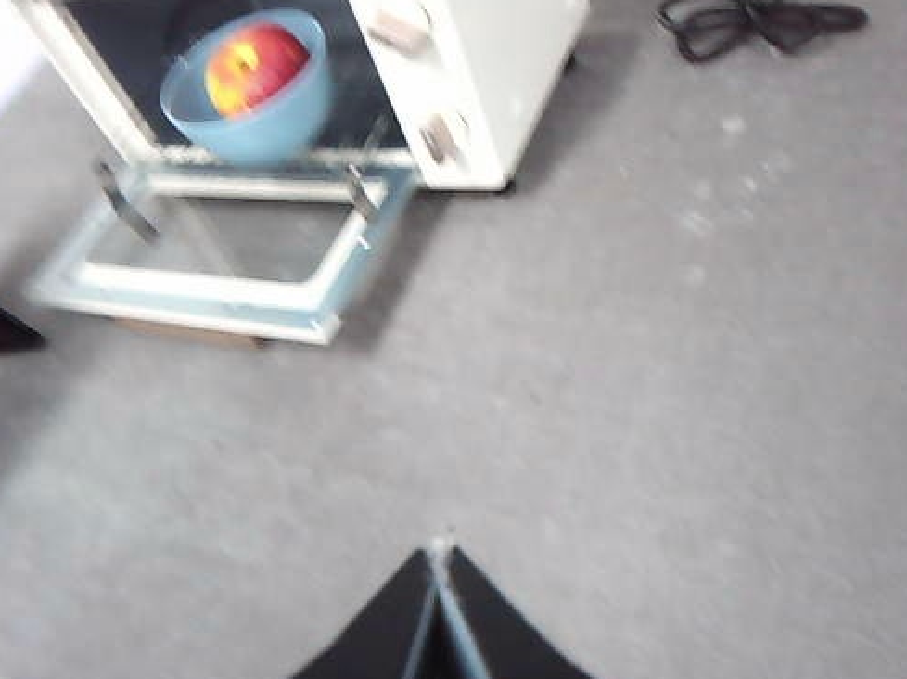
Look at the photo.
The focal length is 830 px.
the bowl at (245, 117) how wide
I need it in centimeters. roughly 12.4cm
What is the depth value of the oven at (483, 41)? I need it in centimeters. roughly 52.6cm
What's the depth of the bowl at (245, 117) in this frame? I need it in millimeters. roughly 528mm
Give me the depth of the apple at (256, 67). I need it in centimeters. roughly 54.5cm
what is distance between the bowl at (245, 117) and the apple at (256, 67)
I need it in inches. roughly 1.6in
